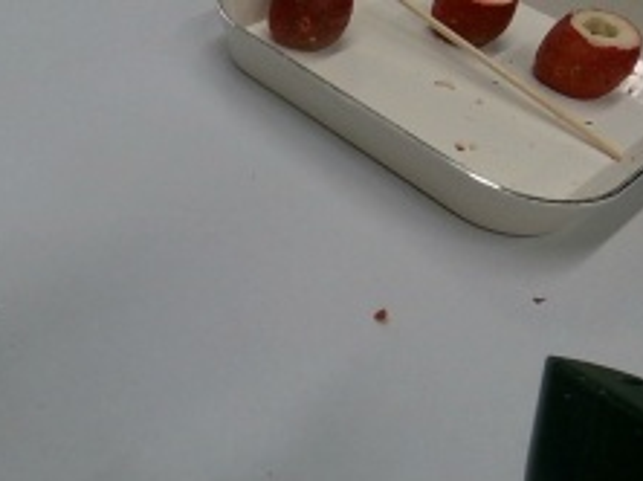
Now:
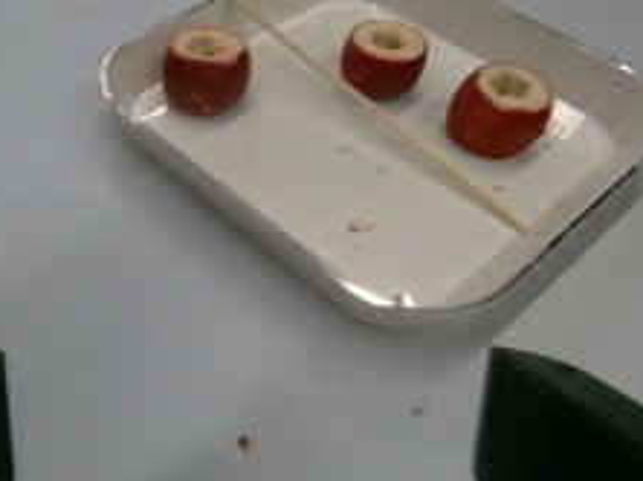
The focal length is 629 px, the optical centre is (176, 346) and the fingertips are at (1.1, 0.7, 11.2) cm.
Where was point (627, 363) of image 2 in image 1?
out of view
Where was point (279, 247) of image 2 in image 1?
[399, 150]
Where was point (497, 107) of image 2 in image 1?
[591, 44]
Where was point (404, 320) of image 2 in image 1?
[524, 214]
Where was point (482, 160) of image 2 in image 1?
[570, 99]
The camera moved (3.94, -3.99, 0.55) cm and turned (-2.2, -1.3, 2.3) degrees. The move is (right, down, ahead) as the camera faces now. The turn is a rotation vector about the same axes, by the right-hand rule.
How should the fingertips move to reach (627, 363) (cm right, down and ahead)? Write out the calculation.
Match in image 1: out of view, so can't triangulate
Estimated depth: about 17.0 cm
Right of the camera = (x - centre x) * depth / focal length = (627 - 176) * 17.0 / 629 = 12.2 cm
Down from the camera = (y - centre y) * depth / focal length = (363 - 346) * 17.0 / 629 = 0.5 cm
Offset = (right, down, depth) - fingertips = (12.2, 0.5, 17.0) - (1.1, 0.7, 11.2) = (11.1, -0.2, 5.8) cm
Between the fingers? no
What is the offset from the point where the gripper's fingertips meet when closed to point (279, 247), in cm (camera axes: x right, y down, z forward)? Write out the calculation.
Match in image 1: (399, 150)
Lens distortion: small
Corrected for the turn = (399, 150) rotated by (2.2, 1.3, -2.3) degrees = (410, 112)
Shift in y = 112 - 247 = -135 px
Pixels from centre = 112 - 346 = -234 px
Depth = (focal length * move down - pixels from centre * move ahead) / shift = (629 * (-3.99) - (-234) * 0.55) / (-135) = (-2509.71 - (-128.7)) / (-135) = -2381.01 / (-135) = 17.6 cm
Right of the camera = (x - centre x) * depth / focal length = (279 - 176) * 17.6 / 629 = 2.9 cm
Down from the camera = (y - centre y) * depth / focal length = (247 - 346) * 17.6 / 629 = -2.8 cm
Offset = (right, down, depth) - fingertips = (2.9, -2.8, 17.6) - (1.1, 0.7, 11.2) = (1.8, -3.5, 6.4) cm
Between the fingers? no
